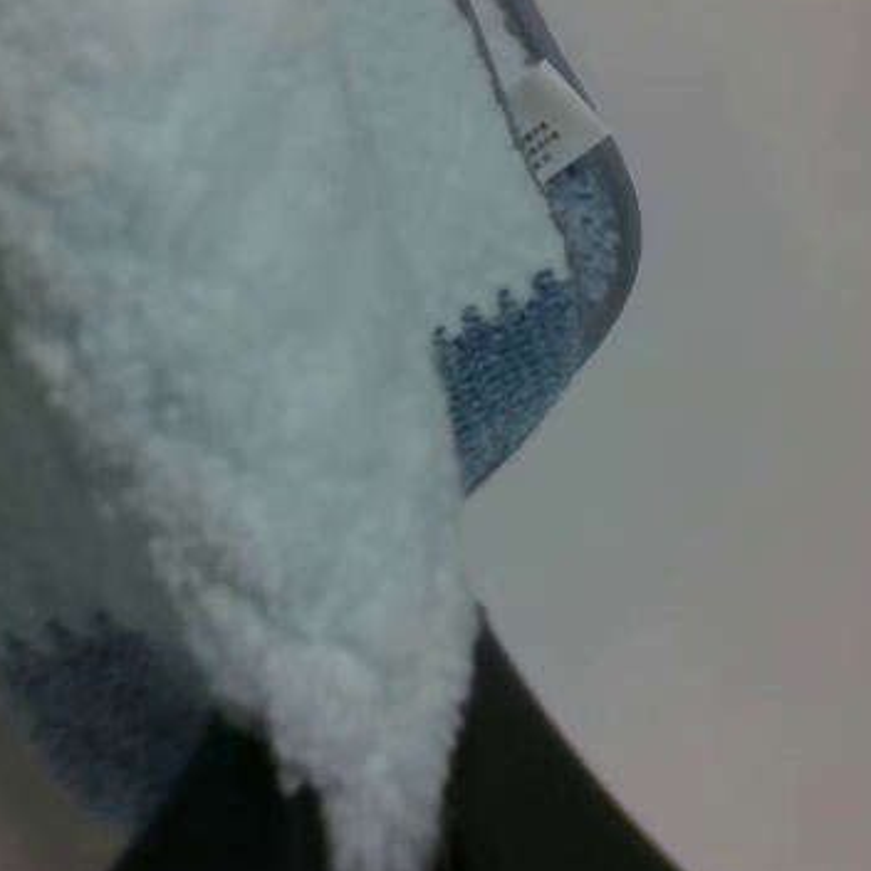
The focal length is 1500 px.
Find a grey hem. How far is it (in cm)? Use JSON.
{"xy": [627, 233], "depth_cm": 32.3}
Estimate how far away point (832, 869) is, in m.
0.362
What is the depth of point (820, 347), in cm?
34.9
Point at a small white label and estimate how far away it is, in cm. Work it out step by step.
Location: (555, 117)
Opposite edges: (517, 82), (575, 160)
Apparent size = sqrt((575 - 517)^2 + (160 - 82)^2) = 97 px
Real size ≈ 2.1 cm
Distance = focal length * real size / apparent size = 1500 * 2.1 / 97 = 32.5 cm
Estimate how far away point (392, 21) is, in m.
0.269
